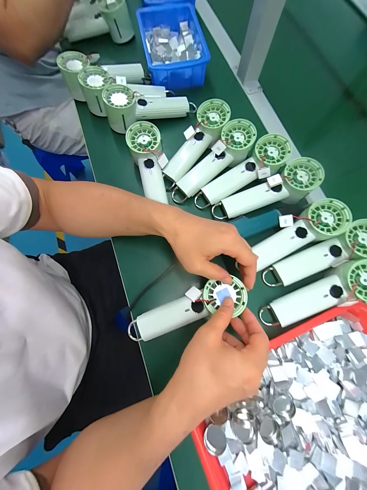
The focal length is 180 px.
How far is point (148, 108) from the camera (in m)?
0.360
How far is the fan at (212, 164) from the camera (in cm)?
35.0
